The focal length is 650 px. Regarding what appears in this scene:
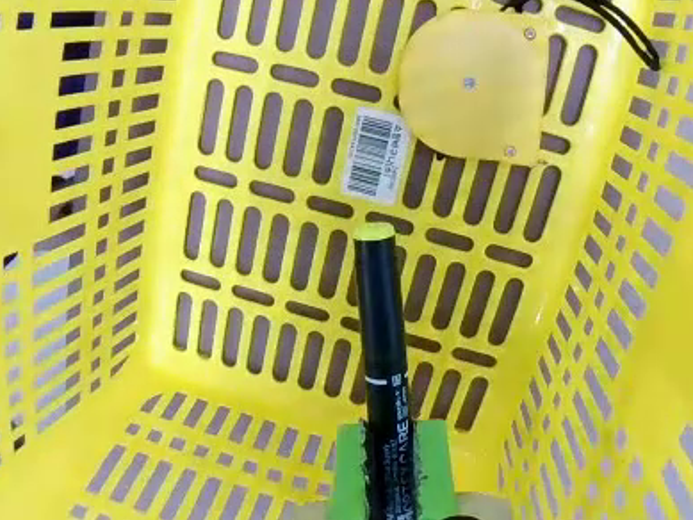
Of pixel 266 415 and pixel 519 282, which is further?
pixel 266 415

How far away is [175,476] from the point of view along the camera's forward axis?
0.276 meters

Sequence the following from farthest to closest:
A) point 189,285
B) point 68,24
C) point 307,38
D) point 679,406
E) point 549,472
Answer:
point 189,285 → point 307,38 → point 549,472 → point 68,24 → point 679,406

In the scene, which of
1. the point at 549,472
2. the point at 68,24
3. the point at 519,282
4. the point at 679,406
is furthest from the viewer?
the point at 519,282

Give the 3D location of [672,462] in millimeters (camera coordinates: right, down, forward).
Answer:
(90, 55, 156)

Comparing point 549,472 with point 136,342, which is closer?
point 549,472

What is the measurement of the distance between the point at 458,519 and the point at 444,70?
0.178 m

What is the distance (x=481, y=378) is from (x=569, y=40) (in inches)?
6.38

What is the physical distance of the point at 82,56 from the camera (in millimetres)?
209

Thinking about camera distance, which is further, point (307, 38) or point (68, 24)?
point (307, 38)

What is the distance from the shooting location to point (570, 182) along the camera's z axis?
26.4 cm

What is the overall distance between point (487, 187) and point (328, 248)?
3.03 inches

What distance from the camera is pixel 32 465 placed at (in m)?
0.243

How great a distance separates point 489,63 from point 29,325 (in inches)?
7.90

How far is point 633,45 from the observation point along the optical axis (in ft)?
0.707

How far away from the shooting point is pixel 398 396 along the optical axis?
0.135 metres

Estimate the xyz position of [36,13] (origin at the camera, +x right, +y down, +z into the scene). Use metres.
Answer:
(-0.097, -0.078, 0.177)

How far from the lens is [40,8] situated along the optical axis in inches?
6.97

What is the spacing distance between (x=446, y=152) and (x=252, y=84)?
0.299 feet

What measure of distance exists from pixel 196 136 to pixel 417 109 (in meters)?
0.105

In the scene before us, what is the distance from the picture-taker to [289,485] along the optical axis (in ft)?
0.935

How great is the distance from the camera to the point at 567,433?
232 mm

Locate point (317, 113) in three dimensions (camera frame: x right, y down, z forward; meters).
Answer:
(-0.012, -0.063, 0.273)
